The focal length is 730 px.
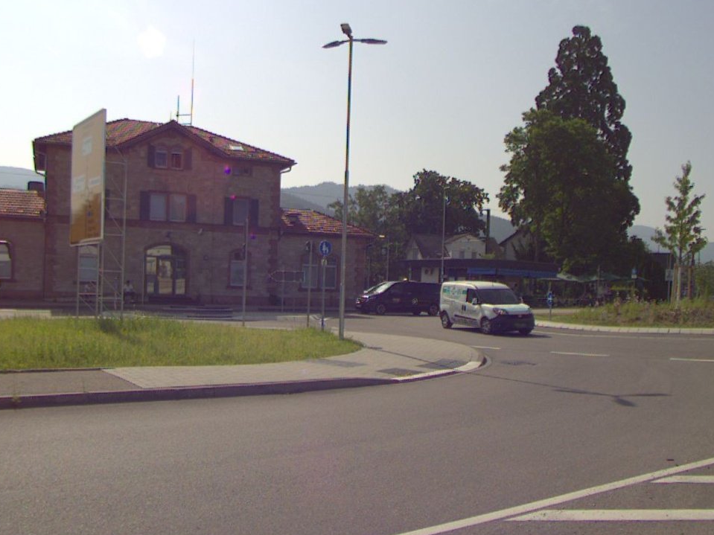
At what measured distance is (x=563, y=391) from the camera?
1185 centimetres

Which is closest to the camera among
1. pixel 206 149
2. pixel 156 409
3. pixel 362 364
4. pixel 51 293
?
pixel 156 409

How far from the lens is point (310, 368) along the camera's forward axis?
13017 millimetres

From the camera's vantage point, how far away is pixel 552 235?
7051 centimetres

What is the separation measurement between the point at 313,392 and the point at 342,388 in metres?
0.78

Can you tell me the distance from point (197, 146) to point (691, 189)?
26.2m

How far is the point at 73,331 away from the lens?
15.4 metres

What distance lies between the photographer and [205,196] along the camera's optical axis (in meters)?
43.7

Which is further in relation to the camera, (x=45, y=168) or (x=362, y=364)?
(x=45, y=168)

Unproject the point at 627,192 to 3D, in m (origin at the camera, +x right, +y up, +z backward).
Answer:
(28.64, 7.66, -82.68)

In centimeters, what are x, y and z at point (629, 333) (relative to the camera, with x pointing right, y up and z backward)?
(851, -203, -2410)

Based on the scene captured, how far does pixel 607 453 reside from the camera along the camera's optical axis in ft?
23.6

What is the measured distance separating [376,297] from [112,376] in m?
30.2

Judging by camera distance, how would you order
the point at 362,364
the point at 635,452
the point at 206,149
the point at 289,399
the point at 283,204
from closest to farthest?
the point at 635,452
the point at 289,399
the point at 362,364
the point at 206,149
the point at 283,204

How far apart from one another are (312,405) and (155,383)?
258 cm

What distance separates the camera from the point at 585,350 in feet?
62.1

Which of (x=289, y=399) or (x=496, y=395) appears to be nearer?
(x=289, y=399)

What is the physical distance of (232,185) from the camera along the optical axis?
146 feet

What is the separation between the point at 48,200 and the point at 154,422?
35.8 meters

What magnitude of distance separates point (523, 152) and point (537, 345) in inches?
1989

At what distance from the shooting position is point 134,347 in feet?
44.7

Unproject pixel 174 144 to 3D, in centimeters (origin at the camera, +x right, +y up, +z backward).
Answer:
(-1195, 768, -4717)
